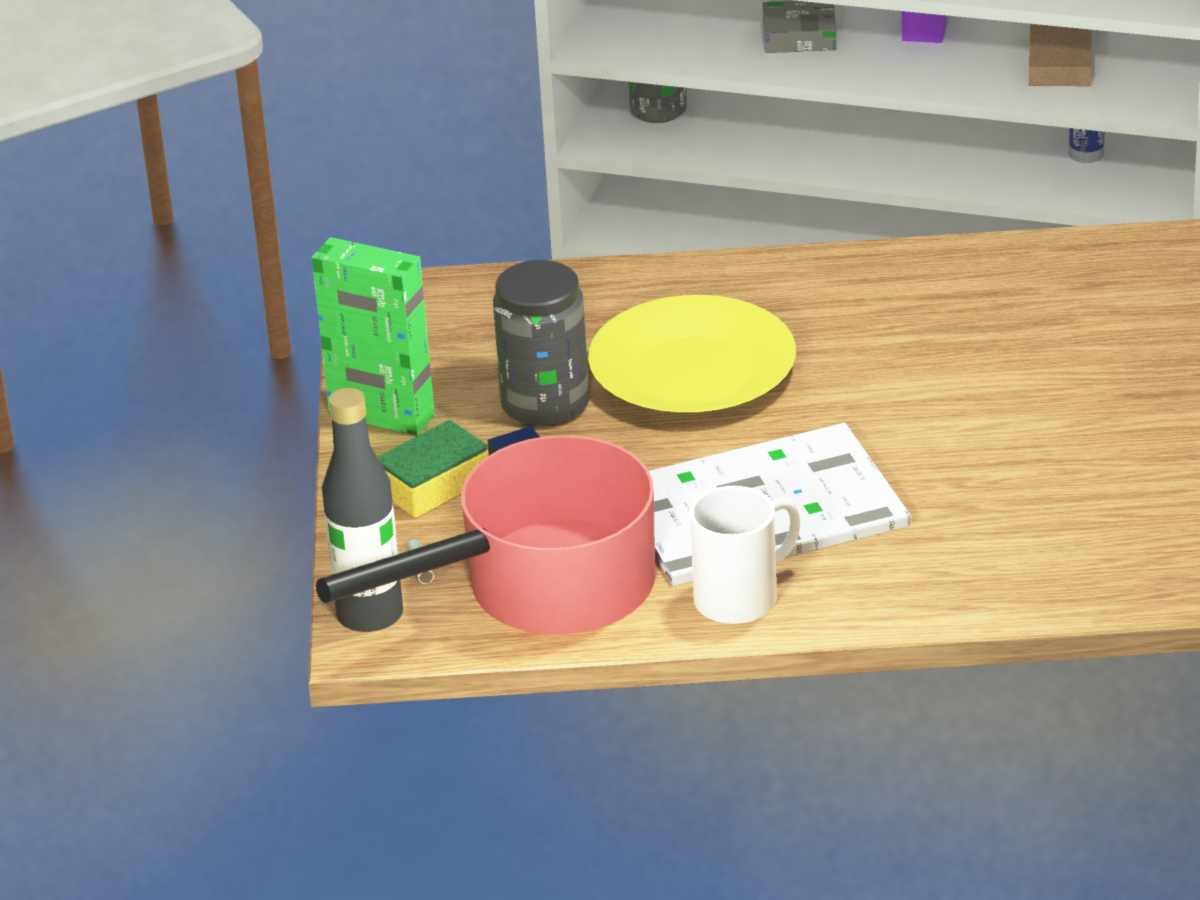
Measure the straight-line distance from the plate seen at [692, 353] to the bottle seen at [359, 514]. In metres, please. Format: JSON
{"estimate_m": 0.52}
What's the z-distance of the sponge seen at [432, 467] from the camera? In metres, please. Format: JSON
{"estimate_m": 3.47}
The sponge seen at [432, 467] from the box seen at [375, 331], distance? In metres, please. Format: JSON
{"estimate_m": 0.15}
Figure out whether the plate seen at [692, 353] or pixel [301, 573] is nearer the camera. Format: JSON
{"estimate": "plate seen at [692, 353]"}
Find the distance between pixel [1065, 534] and pixel [325, 179]. In metres, please. Format: JSON
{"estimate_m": 2.00}
Estimate the real-world distance between pixel [501, 497] and pixel [533, 297]. In metres, please. Format: JSON
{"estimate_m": 0.21}
depth of pixel [962, 299]
In metres, please. Format: JSON
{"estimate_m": 3.72}
